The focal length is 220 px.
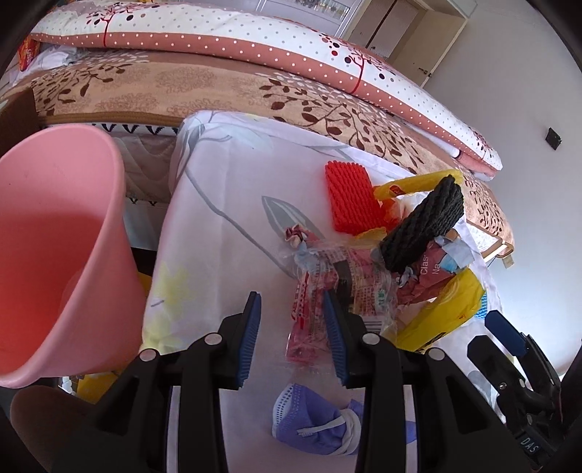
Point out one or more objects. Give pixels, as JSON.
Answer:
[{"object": "smooth pink bin", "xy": [54, 236]}, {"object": "crinkly clear wrapper", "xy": [313, 290]}]

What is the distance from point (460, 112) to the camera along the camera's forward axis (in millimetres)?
1459

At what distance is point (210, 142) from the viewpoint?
199 mm

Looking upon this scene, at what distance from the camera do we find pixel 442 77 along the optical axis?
1557 mm

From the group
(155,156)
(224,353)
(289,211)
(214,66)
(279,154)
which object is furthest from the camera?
(214,66)

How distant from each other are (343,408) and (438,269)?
118 mm

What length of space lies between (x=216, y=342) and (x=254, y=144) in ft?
0.661

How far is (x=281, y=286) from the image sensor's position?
152 millimetres

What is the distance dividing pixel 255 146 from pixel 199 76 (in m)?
0.201

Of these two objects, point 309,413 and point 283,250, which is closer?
point 309,413

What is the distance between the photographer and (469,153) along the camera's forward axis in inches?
22.80

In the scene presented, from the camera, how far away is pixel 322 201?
21.5 centimetres

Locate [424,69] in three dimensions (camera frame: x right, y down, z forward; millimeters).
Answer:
(1583, -2039, 1729)

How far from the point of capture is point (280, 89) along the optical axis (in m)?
0.320

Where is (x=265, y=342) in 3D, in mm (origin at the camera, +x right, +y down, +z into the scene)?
(-16, 62, 125)

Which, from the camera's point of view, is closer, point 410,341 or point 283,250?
point 410,341

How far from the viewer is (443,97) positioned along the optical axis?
63.55 inches

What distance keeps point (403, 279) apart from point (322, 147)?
0.615ft
